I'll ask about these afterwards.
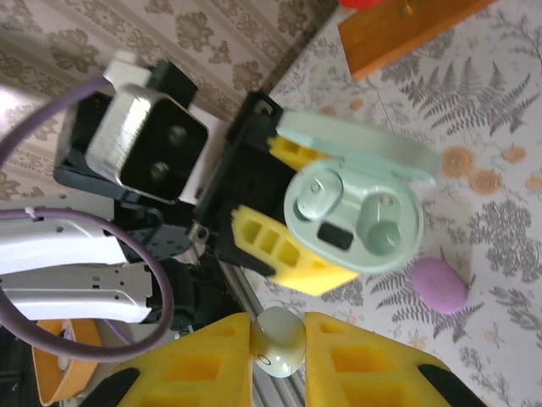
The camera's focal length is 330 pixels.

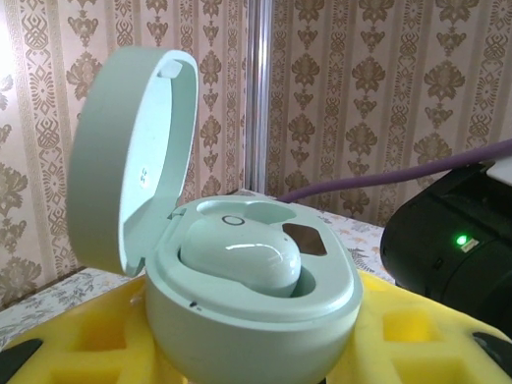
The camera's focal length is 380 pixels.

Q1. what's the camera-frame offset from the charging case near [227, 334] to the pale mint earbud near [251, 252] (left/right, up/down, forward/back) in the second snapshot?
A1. right: 0.3 cm / up: 0.8 cm / forward: 1.2 cm

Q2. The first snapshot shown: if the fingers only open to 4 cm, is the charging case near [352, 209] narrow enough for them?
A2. no

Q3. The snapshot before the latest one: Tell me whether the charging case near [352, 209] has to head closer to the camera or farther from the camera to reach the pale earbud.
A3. closer

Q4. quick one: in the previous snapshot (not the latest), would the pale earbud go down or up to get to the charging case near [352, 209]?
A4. up

